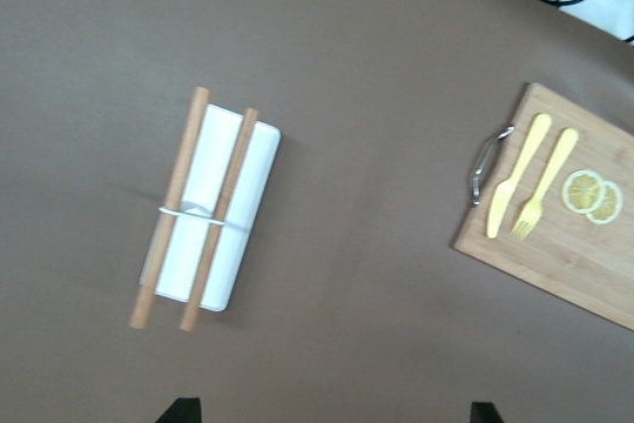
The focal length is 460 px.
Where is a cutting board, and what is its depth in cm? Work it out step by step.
Position in the image: (618, 268)
Edges: (549, 292), (628, 134)
Span in pixels = √((628 − 549)² + (292 − 134)²) = 177 px
True span ≈ 24.0 cm
Distance from the camera = focal length × true span / span in pixels = 460 × 24.0 / 177 = 62.4 cm
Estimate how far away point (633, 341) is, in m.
0.676
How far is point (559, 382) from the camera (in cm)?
66.8
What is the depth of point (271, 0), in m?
0.539
